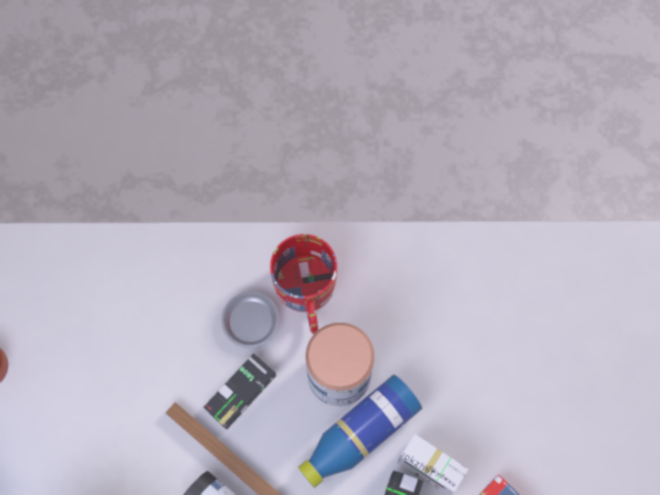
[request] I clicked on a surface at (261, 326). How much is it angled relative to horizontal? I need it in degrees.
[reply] 0
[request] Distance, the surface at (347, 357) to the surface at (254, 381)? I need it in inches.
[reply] 5.5
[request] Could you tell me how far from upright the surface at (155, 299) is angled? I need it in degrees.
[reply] 90
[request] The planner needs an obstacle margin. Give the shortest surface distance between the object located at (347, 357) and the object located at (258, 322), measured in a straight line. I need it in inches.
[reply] 2.0
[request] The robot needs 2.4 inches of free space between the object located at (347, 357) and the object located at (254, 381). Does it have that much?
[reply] No
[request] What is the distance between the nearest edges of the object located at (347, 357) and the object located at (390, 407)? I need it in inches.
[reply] 0.2
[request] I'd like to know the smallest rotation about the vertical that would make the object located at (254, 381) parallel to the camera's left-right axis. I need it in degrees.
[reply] 48
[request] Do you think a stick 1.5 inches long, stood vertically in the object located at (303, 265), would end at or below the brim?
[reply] Yes
